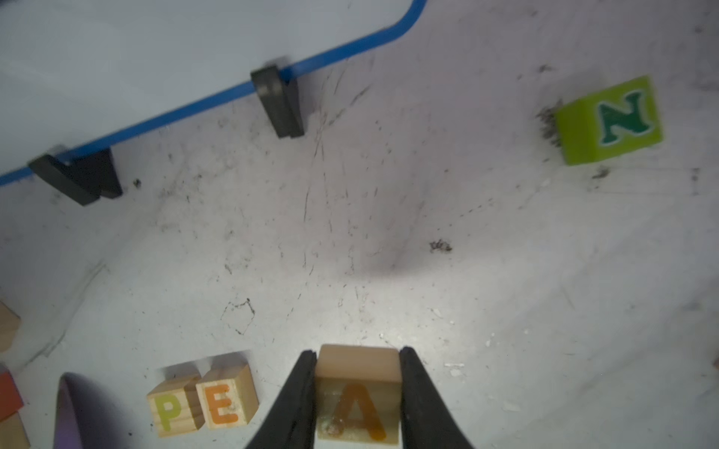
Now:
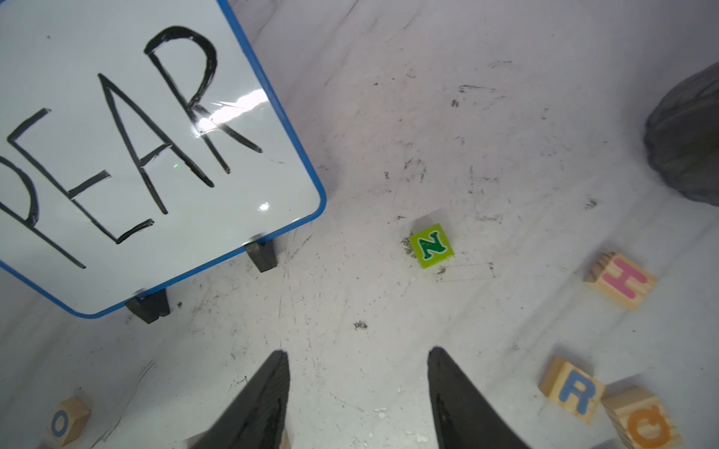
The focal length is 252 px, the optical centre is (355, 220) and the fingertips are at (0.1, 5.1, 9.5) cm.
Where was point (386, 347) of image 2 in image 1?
[479, 283]
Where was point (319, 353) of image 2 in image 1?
[368, 279]
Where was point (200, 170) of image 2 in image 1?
out of view
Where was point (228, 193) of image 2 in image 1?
out of view
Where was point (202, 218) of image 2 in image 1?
out of view
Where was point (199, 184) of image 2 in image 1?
out of view
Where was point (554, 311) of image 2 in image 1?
out of view
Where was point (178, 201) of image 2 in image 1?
out of view
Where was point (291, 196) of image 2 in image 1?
out of view
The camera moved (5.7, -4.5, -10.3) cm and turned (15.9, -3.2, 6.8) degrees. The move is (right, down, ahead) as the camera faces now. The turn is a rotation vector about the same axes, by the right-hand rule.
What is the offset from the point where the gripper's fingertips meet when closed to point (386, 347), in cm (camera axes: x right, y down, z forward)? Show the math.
Same point in image 1: (479, 283)
Lens distortion: small
Without the rotation = (479, 283) rotated by (-15.9, 3.2, -6.8) degrees = (524, 349)
Shift in x = 524 - 386 = 138 px
Pixels from centre = 524 - 355 = 169 px
Depth = (focal length · move right - pixels from centre · move ahead) / shift = (252 · 5.7 - 169 · (-10.3)) / 138 = (1436.4 - (-1740.7)) / 138 = 3177.1 / 138 = 23.0 cm
Right of the camera ≈ 2.9 cm
Down from the camera ≈ 10.8 cm
From the fingertips = (right, down, depth) - fingertips = (2.9, 10.8, 23.0) - (0.1, 5.1, 9.5) = (2.8, 5.7, 13.5) cm
Would closing now pinch that exact spot? no
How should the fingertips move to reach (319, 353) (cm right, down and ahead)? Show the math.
Same point in image 1: (368, 279)
Lens distortion: small
Without the rotation = (368, 279) rotated by (-15.9, 3.2, -6.8) degrees = (397, 357)
Shift in x = 397 - 319 = 78 px
Pixels from centre = 397 - 355 = 42 px
Depth = (focal length · move right - pixels from centre · move ahead) / shift = (252 · 5.7 - 42 · (-10.3)) / 78 = (1436.4 - (-432.6)) / 78 = 1869 / 78 = 24.0 cm
Right of the camera ≈ -3.3 cm
Down from the camera ≈ 11.8 cm
From the fingertips = (right, down, depth) - fingertips = (-3.3, 11.8, 24.0) - (0.1, 5.1, 9.5) = (-3.4, 6.7, 14.5) cm
Would closing now pinch that exact spot? no
